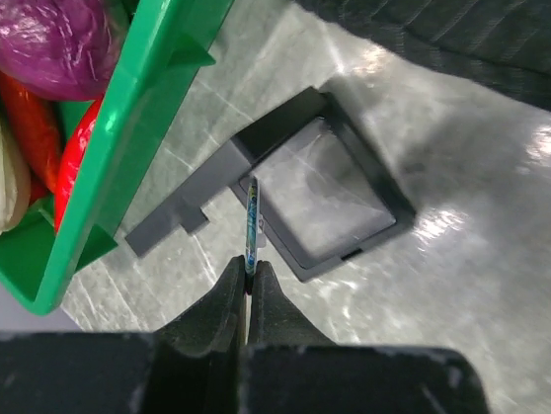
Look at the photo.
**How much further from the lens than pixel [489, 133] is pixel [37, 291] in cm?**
9.8

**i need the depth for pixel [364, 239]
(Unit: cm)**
18.7

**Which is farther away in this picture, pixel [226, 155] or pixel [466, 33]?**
pixel [466, 33]

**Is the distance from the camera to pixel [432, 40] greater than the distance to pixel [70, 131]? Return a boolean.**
false

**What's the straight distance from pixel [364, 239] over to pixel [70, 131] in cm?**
19.7

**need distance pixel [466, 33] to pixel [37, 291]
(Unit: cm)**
27.3

